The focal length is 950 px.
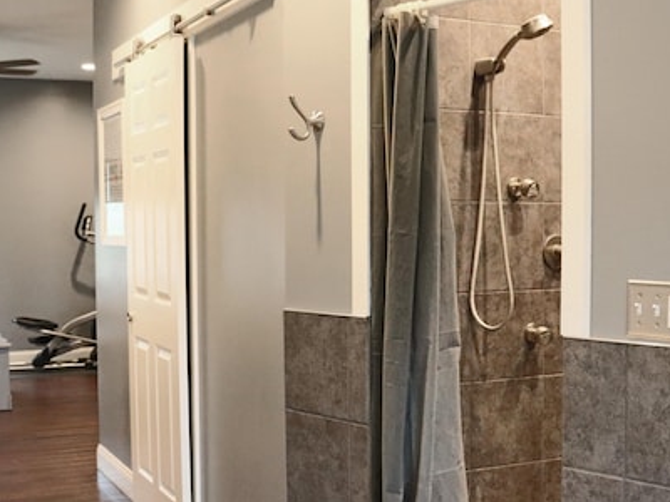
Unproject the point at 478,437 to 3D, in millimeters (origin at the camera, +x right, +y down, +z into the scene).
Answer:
(476, 621, 3120)

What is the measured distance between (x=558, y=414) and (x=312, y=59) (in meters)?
1.50

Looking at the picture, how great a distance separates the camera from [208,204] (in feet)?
12.3

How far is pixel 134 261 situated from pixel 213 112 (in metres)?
1.07

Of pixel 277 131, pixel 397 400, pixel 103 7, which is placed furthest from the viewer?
pixel 103 7

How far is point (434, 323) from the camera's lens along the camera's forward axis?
8.15 ft

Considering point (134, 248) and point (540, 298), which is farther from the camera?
point (134, 248)

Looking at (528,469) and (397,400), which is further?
(528,469)

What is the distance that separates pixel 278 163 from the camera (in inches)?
123

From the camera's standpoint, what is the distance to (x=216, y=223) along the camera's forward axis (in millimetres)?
3661

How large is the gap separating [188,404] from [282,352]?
92 centimetres

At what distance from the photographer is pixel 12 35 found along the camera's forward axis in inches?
291

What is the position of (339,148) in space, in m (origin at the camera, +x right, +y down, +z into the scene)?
(0.01, -0.29, 2.66)

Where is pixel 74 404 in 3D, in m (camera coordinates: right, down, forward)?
(-2.01, 1.19, 7.38)

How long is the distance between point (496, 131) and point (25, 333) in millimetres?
7344

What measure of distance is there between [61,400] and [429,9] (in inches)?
230

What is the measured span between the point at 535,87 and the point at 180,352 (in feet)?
5.72

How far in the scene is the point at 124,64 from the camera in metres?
4.63

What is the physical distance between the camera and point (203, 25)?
3621 millimetres

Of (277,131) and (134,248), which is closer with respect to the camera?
(277,131)

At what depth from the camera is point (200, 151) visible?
3.80 meters

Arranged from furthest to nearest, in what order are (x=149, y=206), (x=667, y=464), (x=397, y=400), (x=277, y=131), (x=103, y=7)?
(x=103, y=7), (x=149, y=206), (x=277, y=131), (x=397, y=400), (x=667, y=464)

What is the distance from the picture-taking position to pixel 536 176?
321 cm
